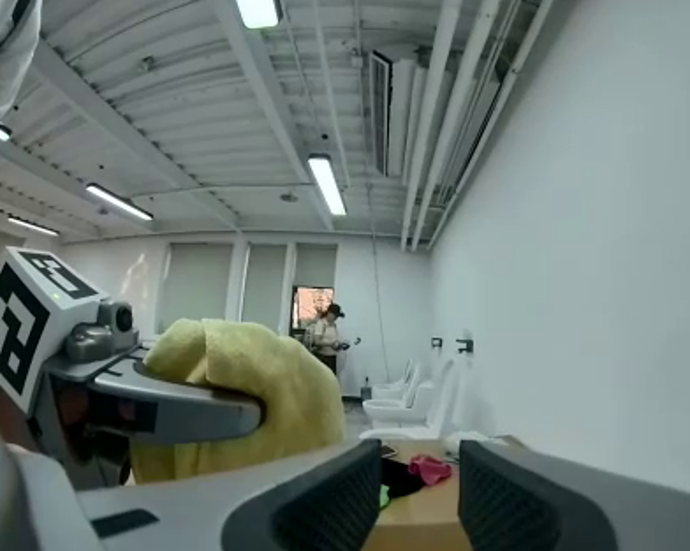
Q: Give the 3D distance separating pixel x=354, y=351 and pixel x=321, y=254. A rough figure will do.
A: Approximately 1.7m
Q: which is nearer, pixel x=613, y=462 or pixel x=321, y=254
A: Pixel x=613, y=462
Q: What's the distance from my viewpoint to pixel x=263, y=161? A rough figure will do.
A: Approximately 3.0m
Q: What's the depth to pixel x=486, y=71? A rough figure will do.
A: Approximately 1.2m
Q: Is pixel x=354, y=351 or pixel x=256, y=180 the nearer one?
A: Pixel x=256, y=180
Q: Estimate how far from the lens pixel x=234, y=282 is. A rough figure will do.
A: Approximately 4.5m
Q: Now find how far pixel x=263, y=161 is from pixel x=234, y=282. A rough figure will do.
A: Approximately 2.3m
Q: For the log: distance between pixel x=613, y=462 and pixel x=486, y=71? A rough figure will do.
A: Approximately 1.9m
